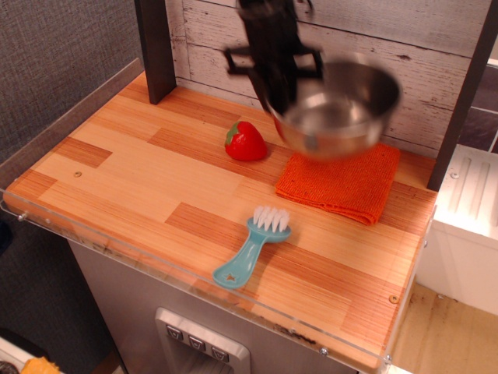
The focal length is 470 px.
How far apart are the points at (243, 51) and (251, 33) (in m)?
0.030
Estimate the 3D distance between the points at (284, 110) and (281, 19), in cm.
8.6
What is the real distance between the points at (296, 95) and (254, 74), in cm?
5.1
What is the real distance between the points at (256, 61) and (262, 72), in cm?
1.2
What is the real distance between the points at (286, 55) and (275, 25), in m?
0.028
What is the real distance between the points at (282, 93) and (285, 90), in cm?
0.5
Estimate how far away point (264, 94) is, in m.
0.458
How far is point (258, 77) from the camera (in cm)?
44.5
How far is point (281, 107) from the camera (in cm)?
46.0
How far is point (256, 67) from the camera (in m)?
0.447
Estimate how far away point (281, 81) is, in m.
0.435
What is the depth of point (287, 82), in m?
0.437
